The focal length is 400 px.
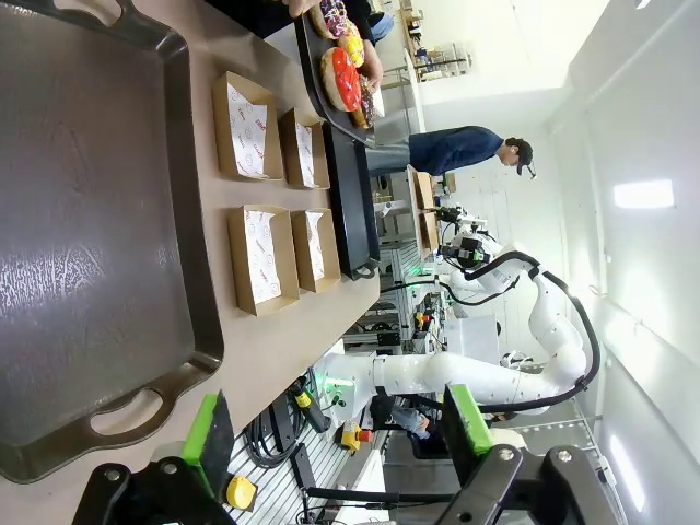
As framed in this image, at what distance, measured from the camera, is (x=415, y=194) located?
2.547 meters

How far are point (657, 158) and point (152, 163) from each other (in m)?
2.945

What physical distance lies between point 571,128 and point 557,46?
3.337ft

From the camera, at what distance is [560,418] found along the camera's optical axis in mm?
3978

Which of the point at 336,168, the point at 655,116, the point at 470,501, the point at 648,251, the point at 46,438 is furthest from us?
the point at 648,251

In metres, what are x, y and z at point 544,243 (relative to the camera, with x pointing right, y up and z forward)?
(2.310, 0.292, 4.309)

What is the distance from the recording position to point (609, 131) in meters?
2.764

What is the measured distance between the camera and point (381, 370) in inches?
41.95

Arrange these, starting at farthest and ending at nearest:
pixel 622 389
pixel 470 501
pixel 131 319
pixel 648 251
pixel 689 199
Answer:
pixel 622 389, pixel 648 251, pixel 689 199, pixel 131 319, pixel 470 501

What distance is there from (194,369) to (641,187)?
315.9 cm

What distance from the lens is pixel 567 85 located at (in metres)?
3.567

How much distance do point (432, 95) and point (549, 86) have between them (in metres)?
1.345

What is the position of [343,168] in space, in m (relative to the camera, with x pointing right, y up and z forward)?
(-0.013, 0.245, 0.959)

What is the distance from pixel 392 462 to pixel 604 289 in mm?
2858

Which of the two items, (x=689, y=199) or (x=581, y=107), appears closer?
(x=689, y=199)

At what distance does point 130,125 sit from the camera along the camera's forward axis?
334 mm

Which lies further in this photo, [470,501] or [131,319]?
[131,319]

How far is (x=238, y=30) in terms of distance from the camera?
537mm

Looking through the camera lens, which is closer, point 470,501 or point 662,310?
point 470,501

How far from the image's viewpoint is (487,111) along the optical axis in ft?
13.349

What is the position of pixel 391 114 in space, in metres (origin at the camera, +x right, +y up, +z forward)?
(0.467, 1.723, 4.202)

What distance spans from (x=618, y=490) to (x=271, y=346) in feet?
12.159

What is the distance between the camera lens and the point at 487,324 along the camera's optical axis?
8.921 ft
